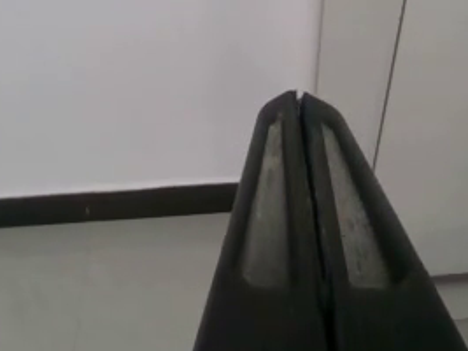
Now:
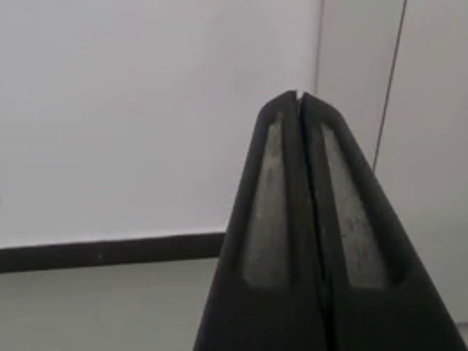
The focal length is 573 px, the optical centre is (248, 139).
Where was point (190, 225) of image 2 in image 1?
[186, 175]
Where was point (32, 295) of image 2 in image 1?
[13, 252]
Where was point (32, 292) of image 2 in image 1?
[13, 249]
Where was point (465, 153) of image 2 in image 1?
out of view
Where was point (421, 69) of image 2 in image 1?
out of view
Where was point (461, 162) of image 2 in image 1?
out of view
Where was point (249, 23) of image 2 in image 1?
out of view
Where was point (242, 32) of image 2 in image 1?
out of view
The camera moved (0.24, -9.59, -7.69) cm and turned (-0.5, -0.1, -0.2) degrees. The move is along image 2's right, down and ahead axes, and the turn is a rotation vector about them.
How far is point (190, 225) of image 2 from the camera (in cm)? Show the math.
Same point in image 1: (186, 175)
Lens distortion: small
With the camera's turn undone = (186, 175) rotated by (0.5, 0.1, 0.2) degrees = (187, 170)
Shift in y = 170 - 225 = -55 px
Pixels from centre = 170 - 139 = 31 px
Depth = (focal length * move down - pixels from centre * move ahead) / shift = (573 * (-9.59) - 31 * (-7.69)) / (-55) = (-5495.07 - (-238.39)) / (-55) = -5256.68 / (-55) = 95.6 cm
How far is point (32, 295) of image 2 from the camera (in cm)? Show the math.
Same point in image 1: (13, 252)
Lens distortion: small
With the camera's turn undone = (13, 252) rotated by (0.5, 0.1, 0.2) degrees = (14, 246)
Shift in y = 246 - 295 = -49 px
Pixels from centre = 246 - 139 = 107 px
Depth = (focal length * move down - pixels from centre * move ahead) / shift = (573 * (-9.59) - 107 * (-7.69)) / (-49) = (-5495.07 - (-822.83)) / (-49) = -4672.24 / (-49) = 95.4 cm
